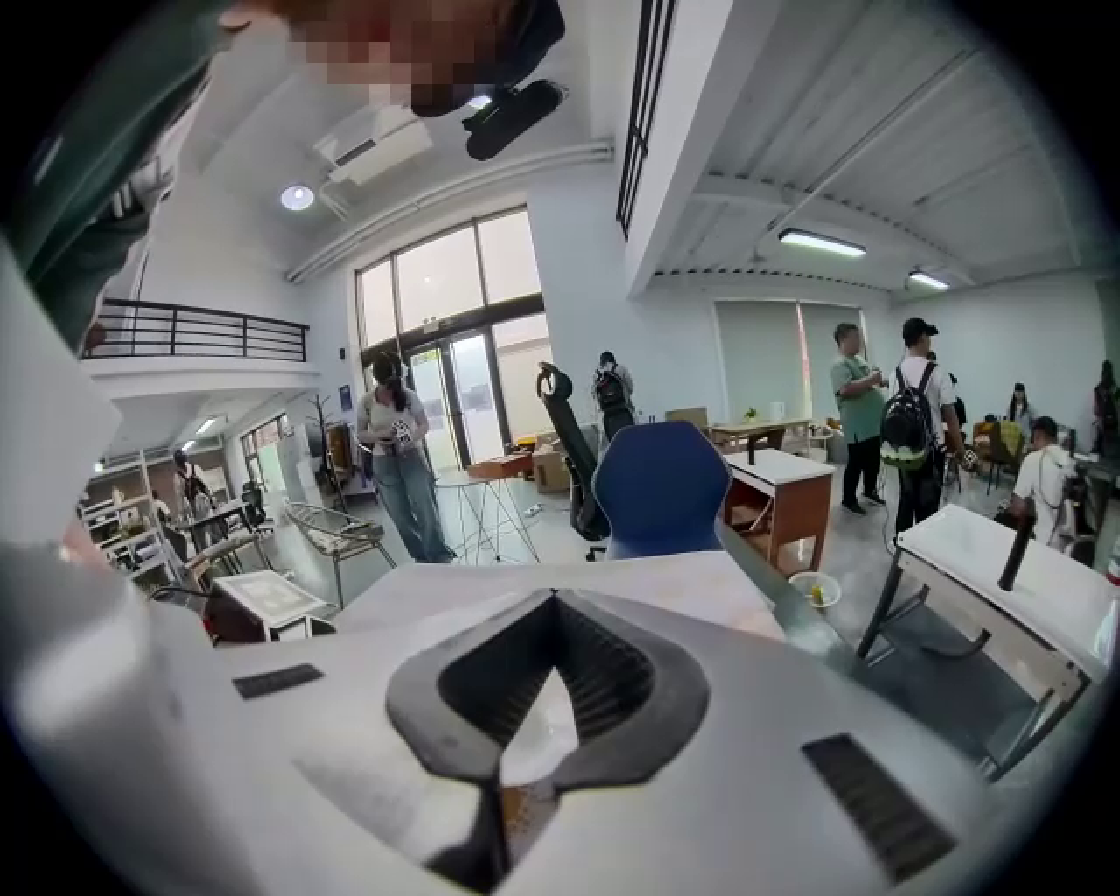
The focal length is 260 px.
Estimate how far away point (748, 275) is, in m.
2.916
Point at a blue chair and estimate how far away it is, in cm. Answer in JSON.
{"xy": [660, 492], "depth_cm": 84.5}
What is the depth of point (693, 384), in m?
3.350
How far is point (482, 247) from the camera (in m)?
3.447
